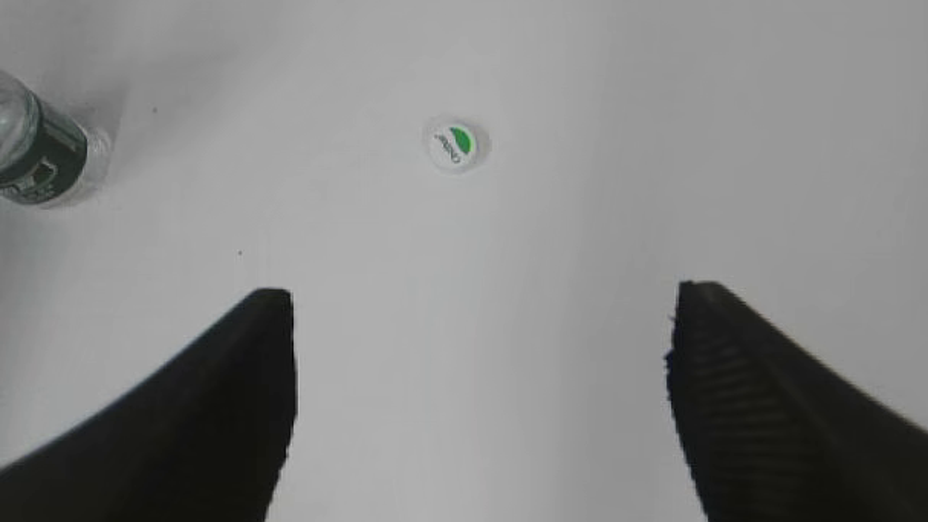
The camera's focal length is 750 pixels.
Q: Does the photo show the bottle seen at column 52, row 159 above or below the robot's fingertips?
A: Above.
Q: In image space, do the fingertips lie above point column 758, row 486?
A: Yes.
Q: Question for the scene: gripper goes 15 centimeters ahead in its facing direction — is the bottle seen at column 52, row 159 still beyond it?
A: Yes.
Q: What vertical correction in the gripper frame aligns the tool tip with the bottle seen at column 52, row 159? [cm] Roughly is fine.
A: down 9
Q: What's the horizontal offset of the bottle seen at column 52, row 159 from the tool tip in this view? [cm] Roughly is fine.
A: left 24
